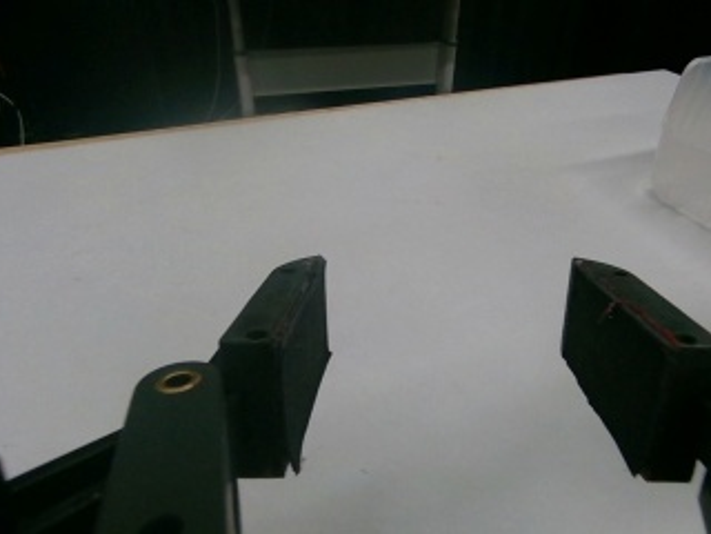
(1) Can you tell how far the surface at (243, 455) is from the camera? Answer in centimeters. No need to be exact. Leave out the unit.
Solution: 8
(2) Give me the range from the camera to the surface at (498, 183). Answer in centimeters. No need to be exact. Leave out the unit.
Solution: 35
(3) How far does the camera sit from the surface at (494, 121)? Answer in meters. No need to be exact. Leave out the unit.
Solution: 0.45
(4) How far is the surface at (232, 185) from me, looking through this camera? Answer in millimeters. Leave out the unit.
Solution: 351
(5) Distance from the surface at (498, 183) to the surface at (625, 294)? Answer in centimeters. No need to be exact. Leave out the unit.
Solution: 29
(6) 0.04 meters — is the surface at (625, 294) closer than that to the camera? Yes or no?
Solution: No.
